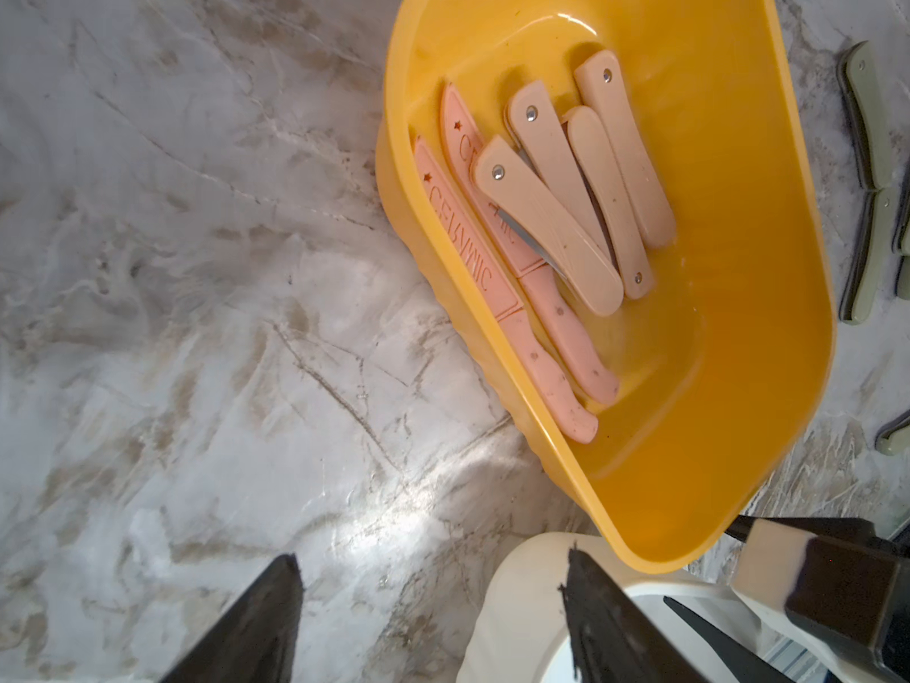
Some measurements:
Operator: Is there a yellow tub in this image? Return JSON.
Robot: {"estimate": true}
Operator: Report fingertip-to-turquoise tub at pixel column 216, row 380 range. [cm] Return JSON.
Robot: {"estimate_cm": null}
